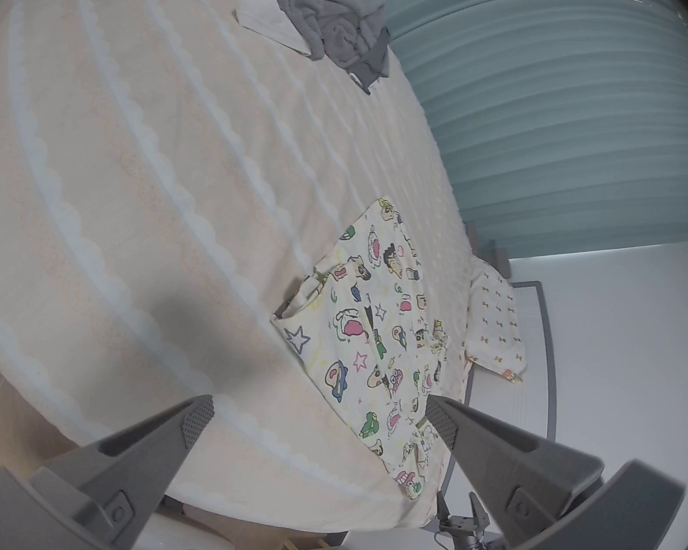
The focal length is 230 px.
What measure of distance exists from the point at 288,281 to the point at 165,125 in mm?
177

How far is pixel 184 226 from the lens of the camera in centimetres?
14.2

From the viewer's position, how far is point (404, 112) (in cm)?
67.8

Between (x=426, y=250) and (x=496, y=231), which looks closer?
(x=426, y=250)

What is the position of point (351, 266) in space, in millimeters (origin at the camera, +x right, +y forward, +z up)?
(8, 258, 10)

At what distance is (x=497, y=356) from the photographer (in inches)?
36.02

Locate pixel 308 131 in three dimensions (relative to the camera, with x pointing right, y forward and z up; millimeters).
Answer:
(-43, 268, 188)

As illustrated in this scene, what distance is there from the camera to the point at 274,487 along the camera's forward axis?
166 millimetres

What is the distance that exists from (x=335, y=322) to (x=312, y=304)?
0.054 metres

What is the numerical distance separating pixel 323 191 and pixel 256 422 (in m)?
0.264

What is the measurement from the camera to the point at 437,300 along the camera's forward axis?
618 mm

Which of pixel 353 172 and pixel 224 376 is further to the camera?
pixel 353 172

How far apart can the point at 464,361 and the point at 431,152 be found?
0.941m

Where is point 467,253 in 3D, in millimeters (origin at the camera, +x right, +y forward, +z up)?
(684, 1195, 123)

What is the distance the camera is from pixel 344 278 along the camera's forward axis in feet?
0.831

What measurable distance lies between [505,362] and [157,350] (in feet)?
4.087

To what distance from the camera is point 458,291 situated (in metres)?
0.881

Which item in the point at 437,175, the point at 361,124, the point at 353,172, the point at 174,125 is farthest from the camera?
the point at 437,175

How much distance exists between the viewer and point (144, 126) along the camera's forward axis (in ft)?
0.376

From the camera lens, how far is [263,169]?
207 mm

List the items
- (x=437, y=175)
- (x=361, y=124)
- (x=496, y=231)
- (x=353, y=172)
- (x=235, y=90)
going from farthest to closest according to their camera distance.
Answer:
1. (x=496, y=231)
2. (x=437, y=175)
3. (x=361, y=124)
4. (x=353, y=172)
5. (x=235, y=90)

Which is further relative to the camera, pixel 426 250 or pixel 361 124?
pixel 426 250

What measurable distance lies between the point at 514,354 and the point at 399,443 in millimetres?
915
